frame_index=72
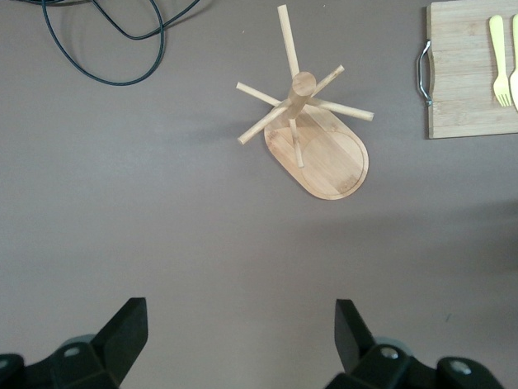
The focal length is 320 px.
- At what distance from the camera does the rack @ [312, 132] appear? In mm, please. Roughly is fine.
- 597 mm.
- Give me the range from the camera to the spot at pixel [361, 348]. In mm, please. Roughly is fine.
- 114 mm.
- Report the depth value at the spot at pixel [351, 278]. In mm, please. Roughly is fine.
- 633 mm.
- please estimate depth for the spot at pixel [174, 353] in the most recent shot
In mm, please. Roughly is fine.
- 659 mm.
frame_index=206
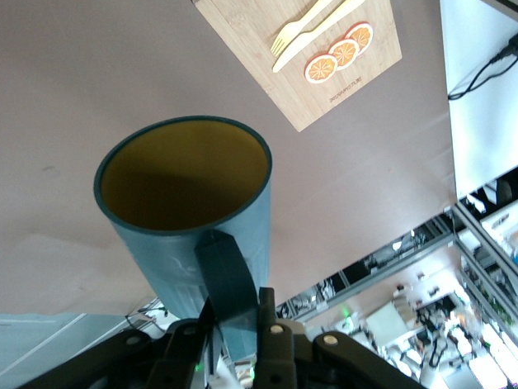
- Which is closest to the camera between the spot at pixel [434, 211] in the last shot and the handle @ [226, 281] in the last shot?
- The handle @ [226, 281] in the last shot.
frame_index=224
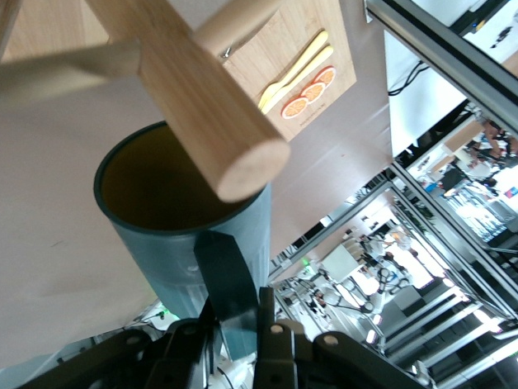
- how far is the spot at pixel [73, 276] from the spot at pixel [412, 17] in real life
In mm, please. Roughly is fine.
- 780 mm.
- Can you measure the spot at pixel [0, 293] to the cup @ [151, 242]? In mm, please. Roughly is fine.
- 627 mm.
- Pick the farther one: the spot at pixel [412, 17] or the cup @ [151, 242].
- The spot at pixel [412, 17].
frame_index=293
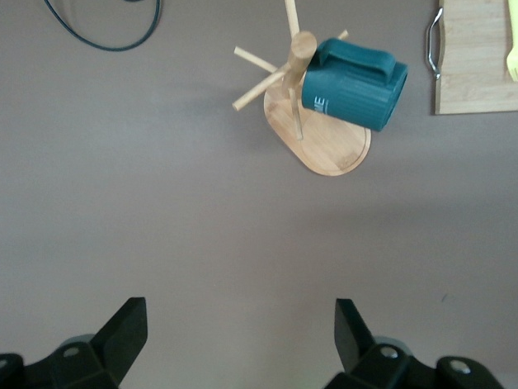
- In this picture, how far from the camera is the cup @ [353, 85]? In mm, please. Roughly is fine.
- 332 mm.
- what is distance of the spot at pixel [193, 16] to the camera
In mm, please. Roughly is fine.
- 568 mm.
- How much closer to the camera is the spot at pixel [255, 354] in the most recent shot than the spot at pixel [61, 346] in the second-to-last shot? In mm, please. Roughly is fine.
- 275 mm.
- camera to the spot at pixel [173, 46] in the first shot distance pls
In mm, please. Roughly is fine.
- 599 mm.
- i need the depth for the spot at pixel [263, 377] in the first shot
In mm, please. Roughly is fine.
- 659 mm.
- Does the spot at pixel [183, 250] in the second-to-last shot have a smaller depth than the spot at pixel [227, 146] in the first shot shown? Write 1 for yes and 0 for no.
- 1
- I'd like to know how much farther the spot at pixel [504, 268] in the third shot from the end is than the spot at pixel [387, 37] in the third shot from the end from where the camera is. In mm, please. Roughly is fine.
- 694 mm.
